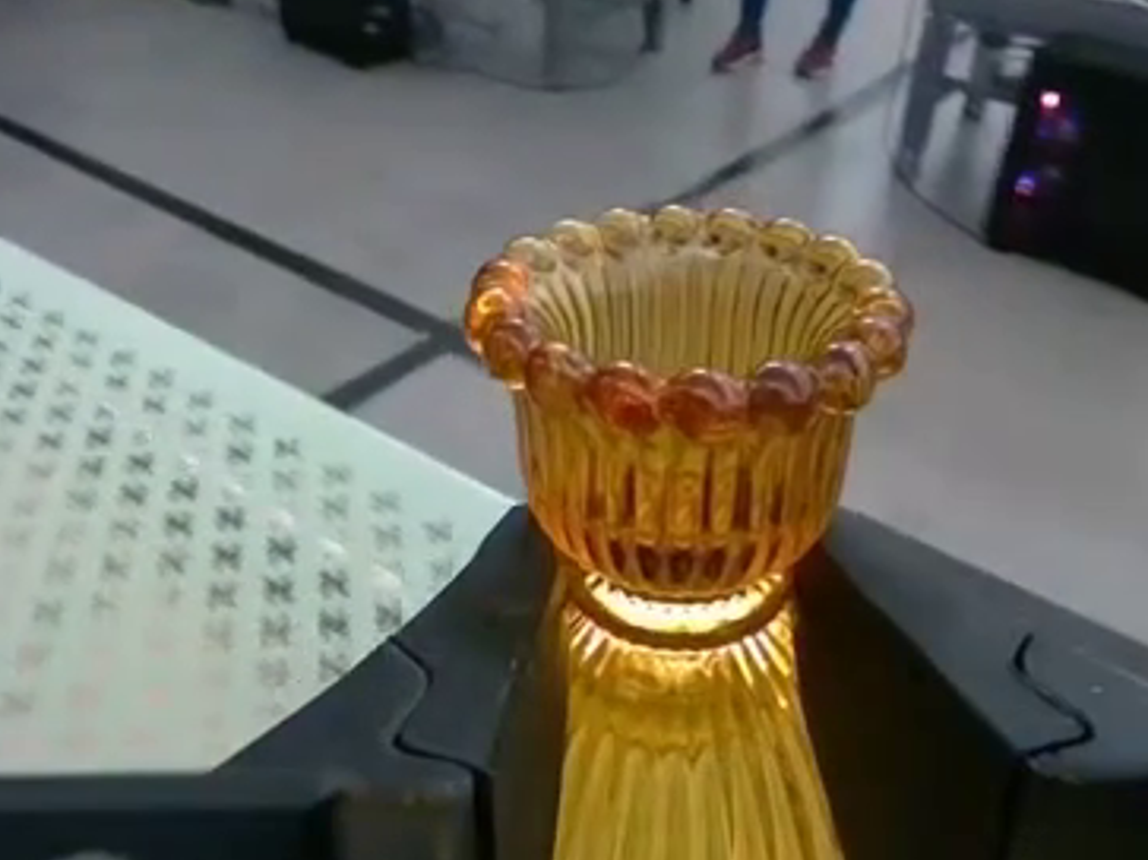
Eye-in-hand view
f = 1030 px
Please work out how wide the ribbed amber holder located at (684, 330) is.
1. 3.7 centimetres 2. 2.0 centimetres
1. 3.7 centimetres

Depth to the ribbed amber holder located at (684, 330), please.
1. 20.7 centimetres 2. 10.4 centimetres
2. 10.4 centimetres

